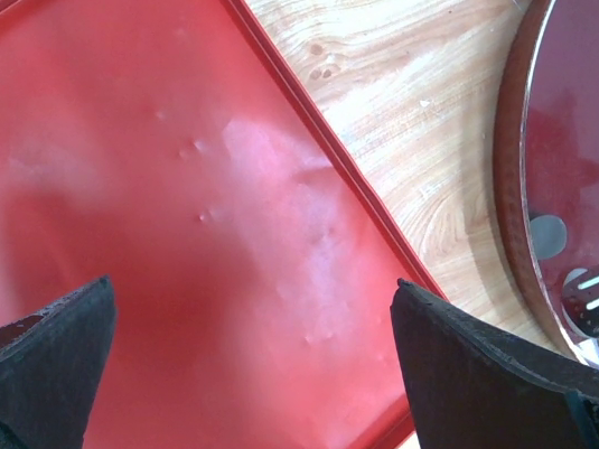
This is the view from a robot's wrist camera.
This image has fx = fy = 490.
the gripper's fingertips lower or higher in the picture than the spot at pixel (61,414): Higher
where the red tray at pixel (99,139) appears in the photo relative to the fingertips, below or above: Above
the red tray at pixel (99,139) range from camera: 18.9cm
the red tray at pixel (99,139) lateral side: Left
